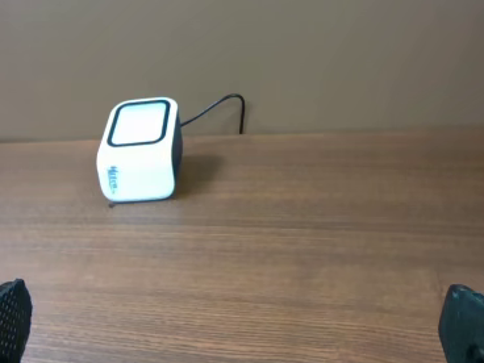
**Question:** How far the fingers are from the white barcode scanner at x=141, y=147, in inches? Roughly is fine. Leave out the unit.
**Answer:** 16

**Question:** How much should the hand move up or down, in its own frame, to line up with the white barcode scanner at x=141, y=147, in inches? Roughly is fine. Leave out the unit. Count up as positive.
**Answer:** -5

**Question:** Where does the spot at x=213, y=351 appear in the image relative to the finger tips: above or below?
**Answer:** below

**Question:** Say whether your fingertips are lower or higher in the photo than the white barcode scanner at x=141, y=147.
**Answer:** lower

